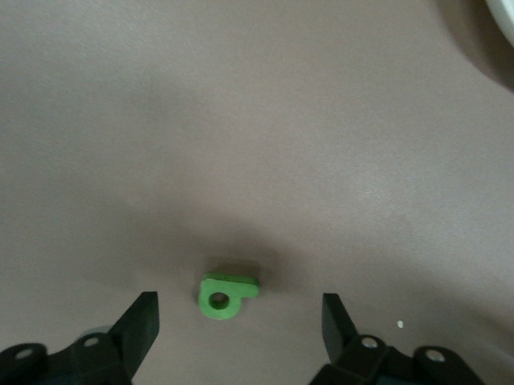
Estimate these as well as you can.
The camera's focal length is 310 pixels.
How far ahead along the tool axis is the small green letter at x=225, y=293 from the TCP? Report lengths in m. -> ~0.005 metres.
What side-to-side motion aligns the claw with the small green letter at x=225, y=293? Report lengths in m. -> Left by 0.008 metres.
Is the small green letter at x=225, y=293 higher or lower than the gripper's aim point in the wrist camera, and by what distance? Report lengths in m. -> Up by 0.009 metres.
